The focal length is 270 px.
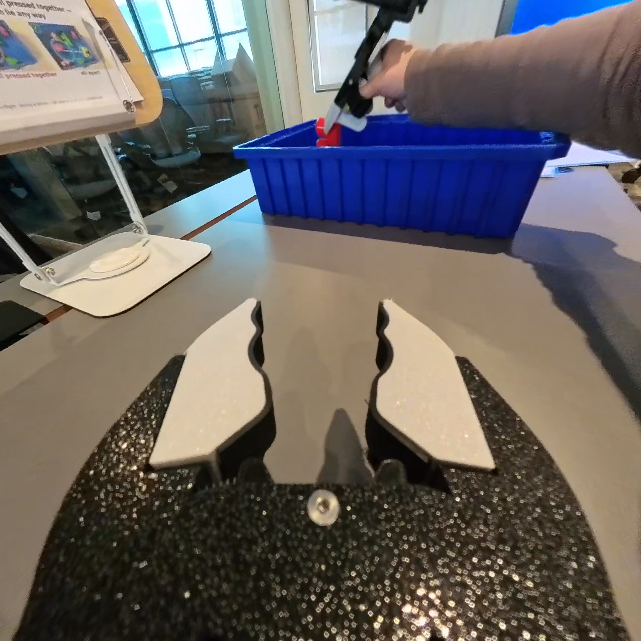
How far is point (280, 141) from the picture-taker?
1.588ft

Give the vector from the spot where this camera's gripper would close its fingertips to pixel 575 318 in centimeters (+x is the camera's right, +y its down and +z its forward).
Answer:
(21.5, 0.8, 8.3)

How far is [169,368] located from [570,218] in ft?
1.611

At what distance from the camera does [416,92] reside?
33.9 cm

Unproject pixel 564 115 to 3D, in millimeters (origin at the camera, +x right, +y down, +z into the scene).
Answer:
(240, -202, 265)

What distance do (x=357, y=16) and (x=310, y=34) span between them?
587 mm

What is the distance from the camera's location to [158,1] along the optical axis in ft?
11.813

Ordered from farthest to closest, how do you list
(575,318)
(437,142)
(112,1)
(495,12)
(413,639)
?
(495,12) > (437,142) > (112,1) > (575,318) > (413,639)

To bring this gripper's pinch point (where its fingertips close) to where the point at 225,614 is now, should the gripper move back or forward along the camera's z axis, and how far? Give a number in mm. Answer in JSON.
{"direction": "back", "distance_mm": 106}

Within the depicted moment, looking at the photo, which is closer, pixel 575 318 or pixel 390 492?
pixel 390 492

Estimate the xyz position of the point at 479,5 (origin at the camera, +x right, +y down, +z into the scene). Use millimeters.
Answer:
(1551, -3068, 2622)

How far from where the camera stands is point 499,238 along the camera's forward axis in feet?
1.104

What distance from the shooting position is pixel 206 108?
3.469 m

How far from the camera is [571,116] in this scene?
0.262 metres

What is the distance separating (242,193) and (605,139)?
55.3 centimetres

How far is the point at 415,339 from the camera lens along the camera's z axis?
0.326 feet

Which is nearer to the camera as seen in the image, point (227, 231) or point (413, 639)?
point (413, 639)

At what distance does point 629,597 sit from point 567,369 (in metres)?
0.123

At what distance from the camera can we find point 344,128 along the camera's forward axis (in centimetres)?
54.6

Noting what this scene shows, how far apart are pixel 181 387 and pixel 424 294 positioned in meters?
0.244

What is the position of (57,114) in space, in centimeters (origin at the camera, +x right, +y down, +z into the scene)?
(-25.9, -20.4, 26.5)

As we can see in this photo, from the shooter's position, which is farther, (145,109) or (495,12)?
(495,12)

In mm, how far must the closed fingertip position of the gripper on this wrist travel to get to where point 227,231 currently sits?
354

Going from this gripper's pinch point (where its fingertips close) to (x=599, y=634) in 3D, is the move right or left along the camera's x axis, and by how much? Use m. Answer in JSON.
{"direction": "right", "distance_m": 0.041}

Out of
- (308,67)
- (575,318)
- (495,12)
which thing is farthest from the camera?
(308,67)

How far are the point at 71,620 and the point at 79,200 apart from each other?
9.980 ft

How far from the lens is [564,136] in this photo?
28.0 cm
